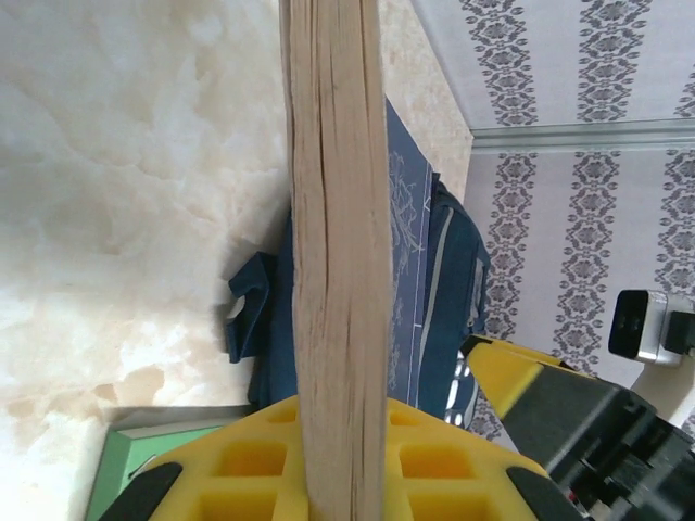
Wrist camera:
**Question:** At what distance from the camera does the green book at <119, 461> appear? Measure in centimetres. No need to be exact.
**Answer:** Roughly 21 cm.

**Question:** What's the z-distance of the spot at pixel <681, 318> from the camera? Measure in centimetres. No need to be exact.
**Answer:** Approximately 23 cm.

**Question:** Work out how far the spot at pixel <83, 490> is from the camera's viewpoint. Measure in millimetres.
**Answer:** Roughly 203 mm from the viewpoint.

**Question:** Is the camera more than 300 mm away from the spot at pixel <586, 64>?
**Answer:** Yes

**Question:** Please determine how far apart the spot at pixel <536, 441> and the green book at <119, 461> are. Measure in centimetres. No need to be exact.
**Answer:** The distance is about 20 cm.

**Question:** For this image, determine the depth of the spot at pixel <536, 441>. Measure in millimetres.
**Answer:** Estimated at 209 mm.

